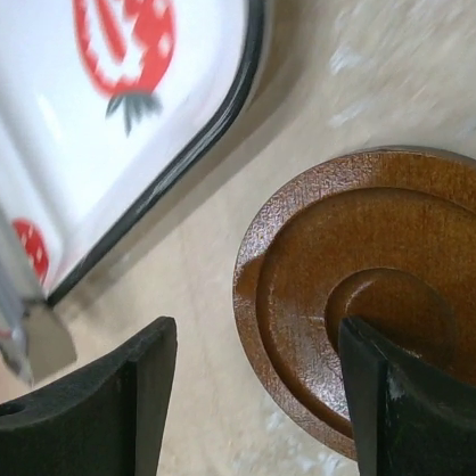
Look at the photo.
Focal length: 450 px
> Estimate the distance from the camera to the tray at pixel column 88, row 101. No need to be exact.
The camera is 7 in from the tray at pixel column 88, row 101.
> Quick one: lateral offset from the jaws to the tray at pixel column 88, row 101? No need to be exact.
3 in to the left, more or less.
> Lateral shift needed to align the end effector with the brown coaster at pixel column 421, row 243? No need to be exact.
Approximately 2 in to the right.
